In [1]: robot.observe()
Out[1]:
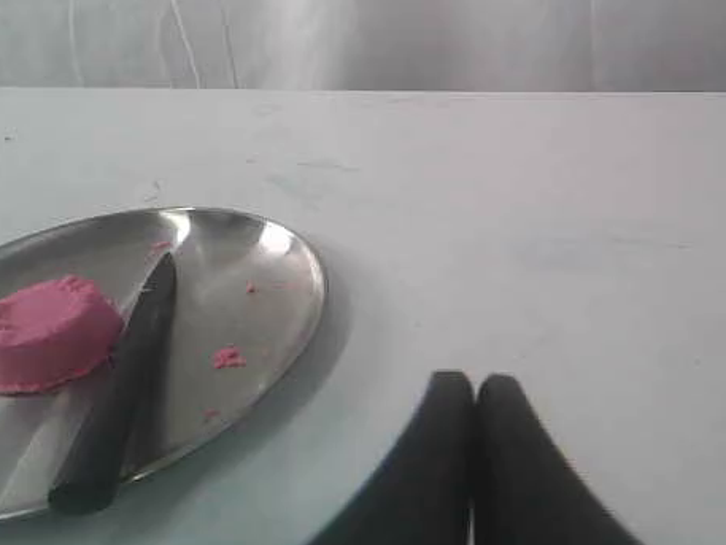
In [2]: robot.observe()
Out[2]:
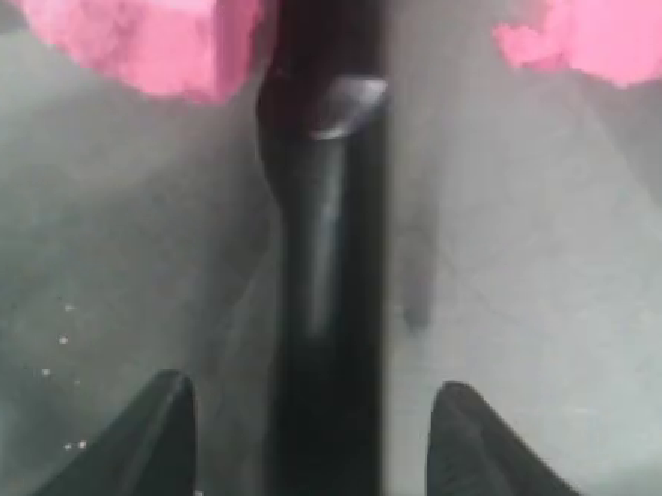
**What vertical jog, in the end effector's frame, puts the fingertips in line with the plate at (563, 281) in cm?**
Up by 2.6cm.

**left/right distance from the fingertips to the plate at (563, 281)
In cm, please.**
Right by 4.2cm.

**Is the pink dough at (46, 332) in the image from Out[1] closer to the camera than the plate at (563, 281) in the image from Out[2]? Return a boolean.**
False

